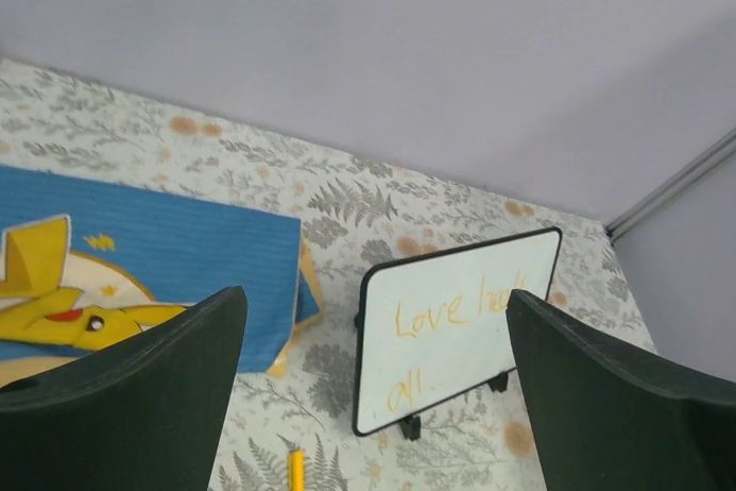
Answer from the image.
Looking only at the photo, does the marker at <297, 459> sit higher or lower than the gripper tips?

lower

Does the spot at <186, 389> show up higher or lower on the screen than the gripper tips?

lower

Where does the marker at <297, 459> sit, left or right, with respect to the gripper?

left

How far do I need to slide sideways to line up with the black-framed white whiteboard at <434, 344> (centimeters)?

right 5.7 cm

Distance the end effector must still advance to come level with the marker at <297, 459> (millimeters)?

roughly 48 mm

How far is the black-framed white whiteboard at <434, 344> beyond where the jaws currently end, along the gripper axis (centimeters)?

roughly 16.0 cm

